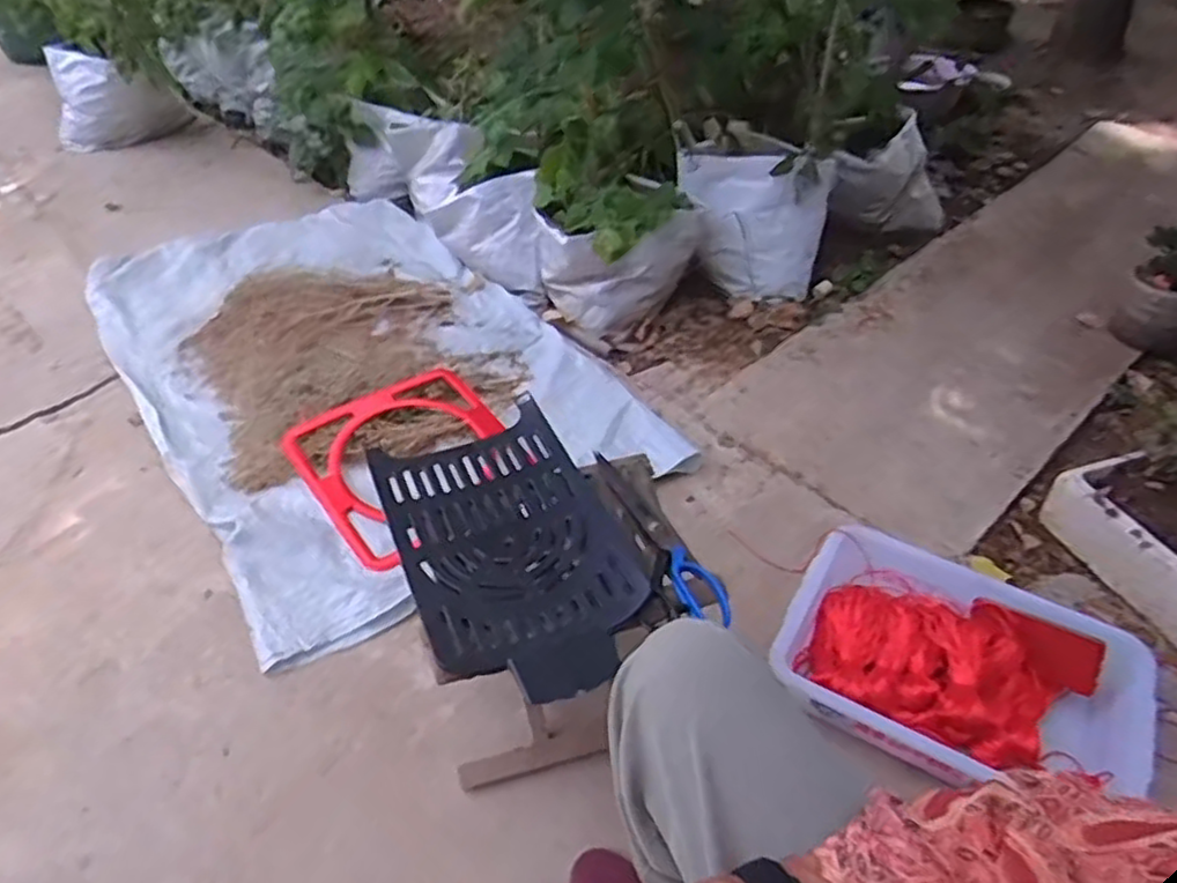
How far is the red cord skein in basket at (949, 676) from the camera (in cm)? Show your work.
Endpoints: (823, 595), (1090, 694)
Actual size ≈ 37.0 cm
Apparent size = sqrt((1090 - 823)^2 + (694 - 595)^2) = 285 px
Focal length ≈ 790 px
Distance from the camera = focal length * actual size / apparent size = 790 * 37.0 / 285 = 102.6 cm
